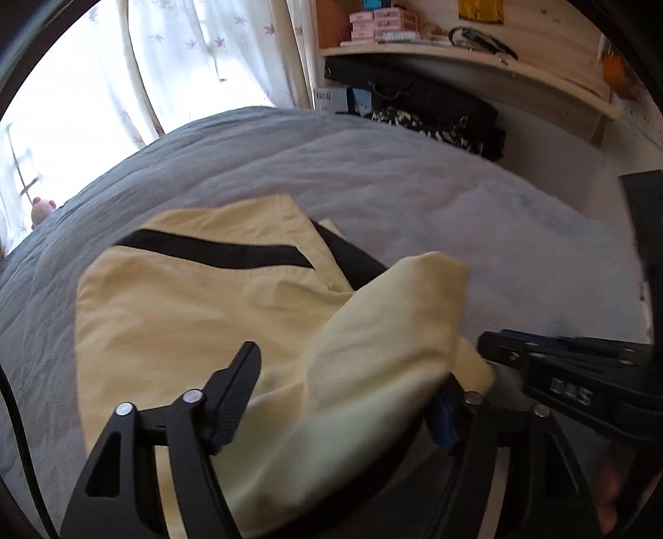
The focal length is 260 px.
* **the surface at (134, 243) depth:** 19.3 cm
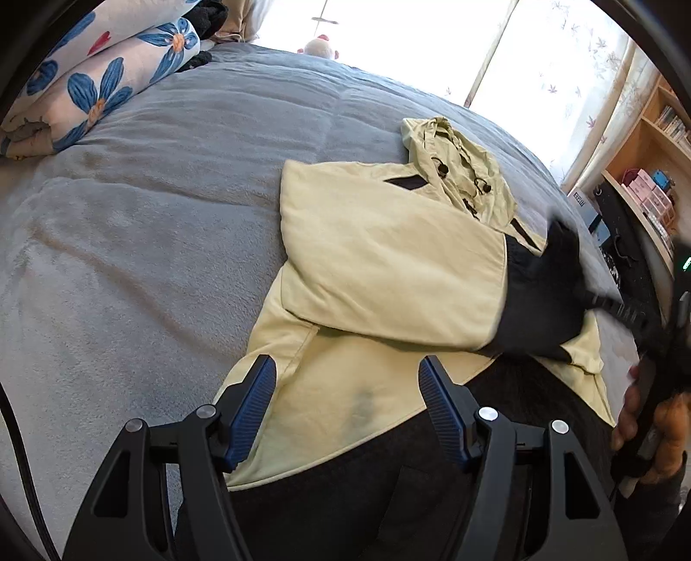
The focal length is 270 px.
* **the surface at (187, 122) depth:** 31.2 cm
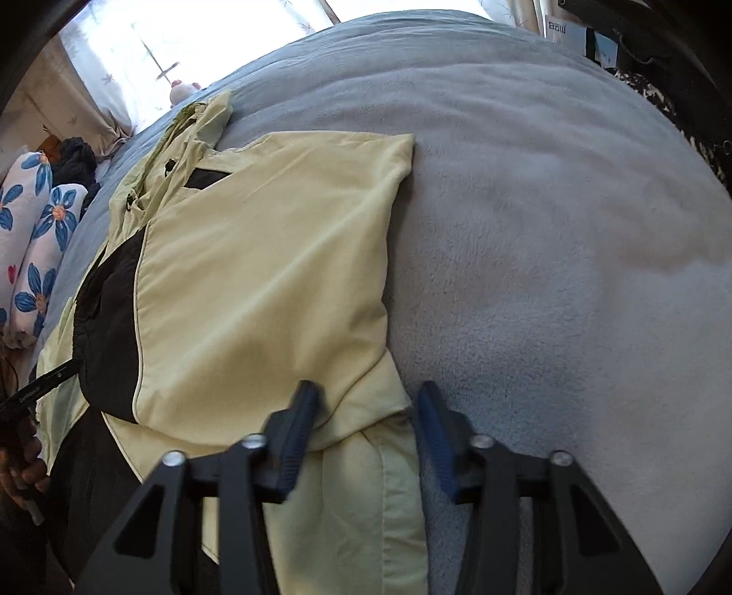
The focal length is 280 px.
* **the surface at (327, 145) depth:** 18.6 cm
